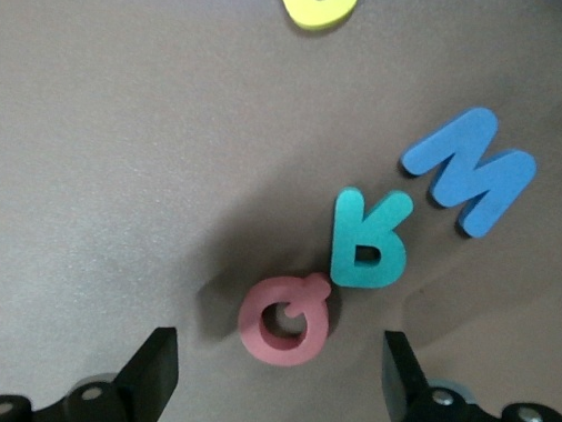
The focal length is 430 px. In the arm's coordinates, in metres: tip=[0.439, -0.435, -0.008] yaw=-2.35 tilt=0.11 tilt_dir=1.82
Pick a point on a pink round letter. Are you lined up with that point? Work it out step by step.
Pink round letter: pixel (283, 318)
Where the gripper would land: (279, 358)
Gap right in the picture ≈ 0.002 m
Gap up in the picture ≈ 0.016 m
Picture right, in the arm's axes = (cos(yaw), sin(yaw)) = (cos(-2.35), sin(-2.35)) = (-0.703, -0.711)
Picture up, in the arm's axes = (-sin(yaw), cos(yaw)) = (0.711, -0.703)
Move = gap right · picture right + gap up · picture up = 0.002 · (-0.703, -0.711) + 0.016 · (0.711, -0.703) = (0.010, -0.013) m
Goal = tip + move = (0.439, -0.435) + (0.010, -0.013) = (0.449, -0.448) m
Length of the move = √(0.010² + (-0.013)²) = 0.016 m
Lined up (within 0.02 m)? 0.016 < 0.02, so yes
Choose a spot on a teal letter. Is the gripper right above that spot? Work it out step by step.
Teal letter: pixel (368, 241)
Where the gripper would land: (279, 358)
Gap right in the picture ≈ 0.034 m
Gap up in the picture ≈ 0.049 m
Picture right, in the arm's axes = (cos(yaw), sin(yaw)) = (cos(-2.35), sin(-2.35)) = (-0.703, -0.711)
Picture up, in the arm's axes = (-sin(yaw), cos(yaw)) = (0.711, -0.703)
Move = gap right · picture right + gap up · picture up = 0.034 · (-0.703, -0.711) + 0.049 · (0.711, -0.703) = (0.011, -0.059) m
Goal = tip + move = (0.439, -0.435) + (0.011, -0.059) = (0.450, -0.494) m
Length of the move = √(0.011² + (-0.059)²) = 0.060 m
Lined up (within 0.02 m)? 0.060 ≥ 0.02, so no
